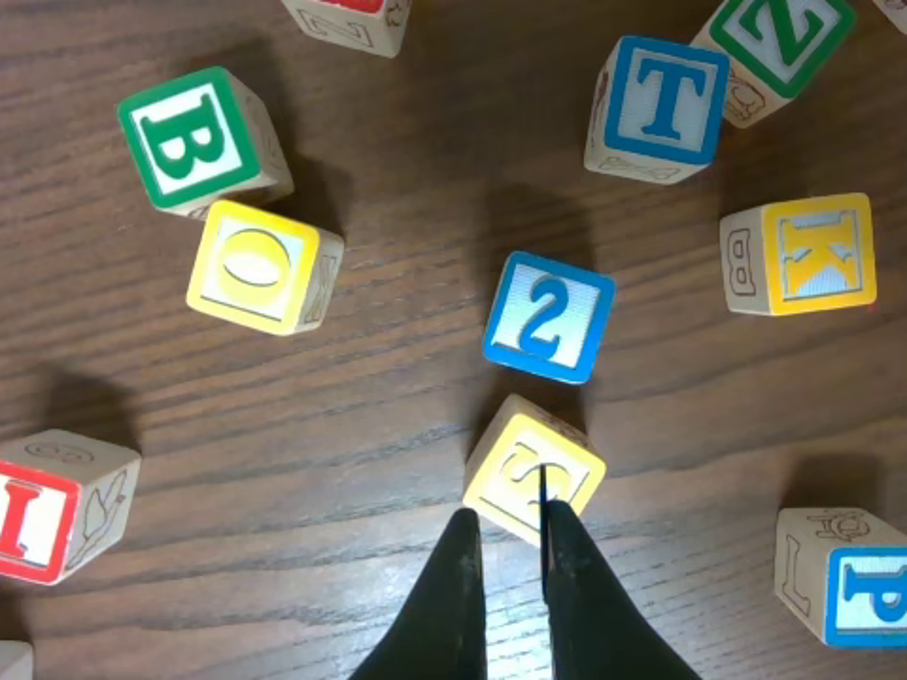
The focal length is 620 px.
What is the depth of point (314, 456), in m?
0.20
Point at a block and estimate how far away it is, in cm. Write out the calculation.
Pixel: (205, 144)
Opposite edges: (139, 170), (270, 123)
Apparent span = √((270 - 139)² + (170 - 123)²) = 139 px
True span ≈ 3.7 cm
Distance from the camera = focal length · true span / apparent span = 620 · 3.7 / 139 = 16.5 cm
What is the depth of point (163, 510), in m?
0.20
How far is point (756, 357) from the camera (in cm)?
19.7
